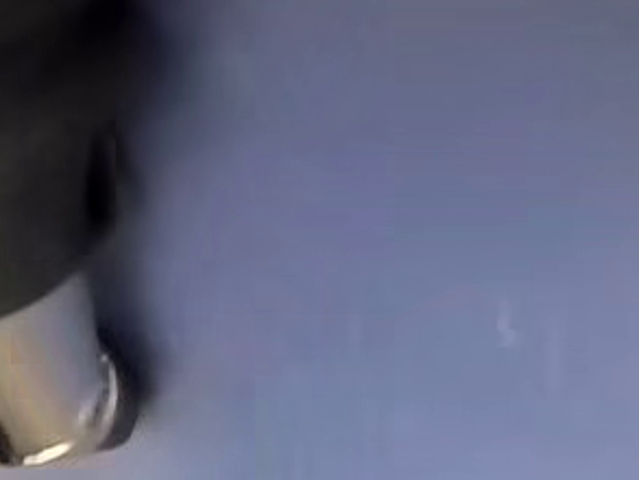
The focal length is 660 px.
pixel (478, 169) depth value ... 63 millimetres
pixel (445, 413) depth value ... 80 millimetres
depth reading for pixel (321, 84) ... 62 millimetres
depth to pixel (35, 136) ... 61 millimetres
